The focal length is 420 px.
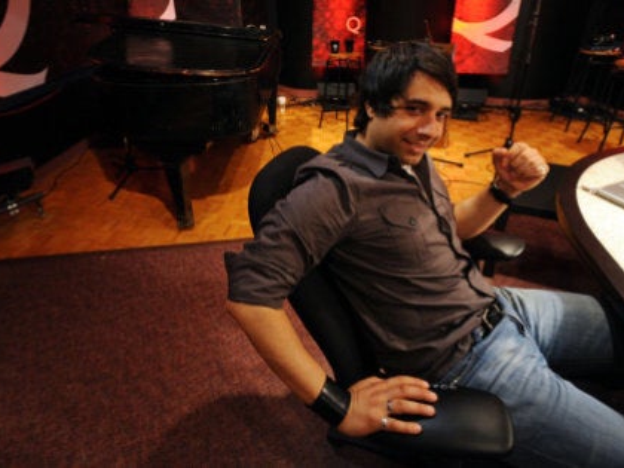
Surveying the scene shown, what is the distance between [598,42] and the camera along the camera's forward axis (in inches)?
199

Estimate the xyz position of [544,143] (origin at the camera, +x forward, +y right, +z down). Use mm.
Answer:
(4738, 2340, -930)

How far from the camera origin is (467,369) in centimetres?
115

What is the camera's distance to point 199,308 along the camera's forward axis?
2.19 metres

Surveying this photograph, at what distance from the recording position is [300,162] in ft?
3.56

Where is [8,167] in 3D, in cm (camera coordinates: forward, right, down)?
(270, -214, -47)

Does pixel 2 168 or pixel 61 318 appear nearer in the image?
pixel 61 318

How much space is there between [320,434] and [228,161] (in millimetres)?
3002

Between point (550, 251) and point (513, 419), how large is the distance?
2021 mm

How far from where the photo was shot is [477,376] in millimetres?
1128

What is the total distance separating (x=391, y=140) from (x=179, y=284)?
164 cm

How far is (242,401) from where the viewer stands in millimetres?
1713

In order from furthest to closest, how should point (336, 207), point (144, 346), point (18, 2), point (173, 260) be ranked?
point (18, 2) > point (173, 260) > point (144, 346) > point (336, 207)

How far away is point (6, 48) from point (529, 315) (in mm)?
3916

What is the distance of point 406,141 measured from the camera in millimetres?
1138

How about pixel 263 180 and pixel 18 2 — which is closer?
pixel 263 180

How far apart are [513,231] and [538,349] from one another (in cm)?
188

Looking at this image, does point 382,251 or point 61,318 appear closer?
point 382,251

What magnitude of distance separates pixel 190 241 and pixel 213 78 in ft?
3.46

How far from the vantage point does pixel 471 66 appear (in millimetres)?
5410

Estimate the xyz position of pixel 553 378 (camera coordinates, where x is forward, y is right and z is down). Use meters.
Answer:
(1.10, 0.56, 0.34)

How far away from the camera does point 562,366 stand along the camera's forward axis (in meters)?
1.30

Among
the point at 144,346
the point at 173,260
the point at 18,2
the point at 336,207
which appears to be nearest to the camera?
the point at 336,207
